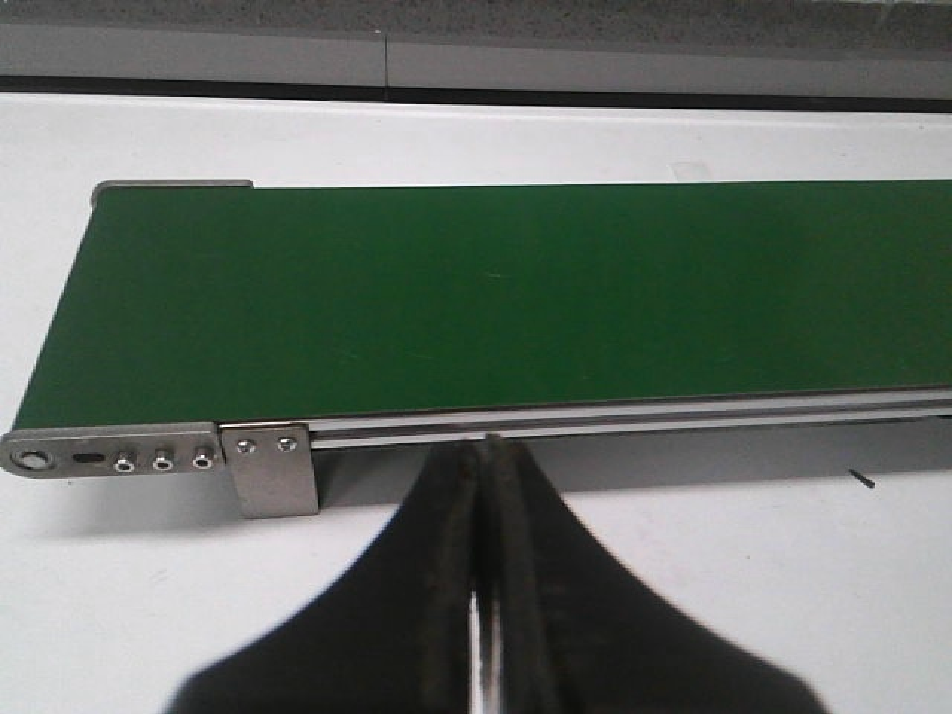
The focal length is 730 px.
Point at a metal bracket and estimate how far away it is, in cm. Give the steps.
Position in the image: (269, 461)
Edges: (232, 473), (313, 467)
Span in pixels = sqrt((313 - 232)^2 + (473 - 467)^2) = 81 px
Actual span ≈ 3.3 cm
Distance = focal length * actual span / span in pixels = 730 * 3.3 / 81 = 29.7 cm
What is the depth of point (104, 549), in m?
0.320
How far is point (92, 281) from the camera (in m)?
0.332
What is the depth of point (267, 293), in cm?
33.5
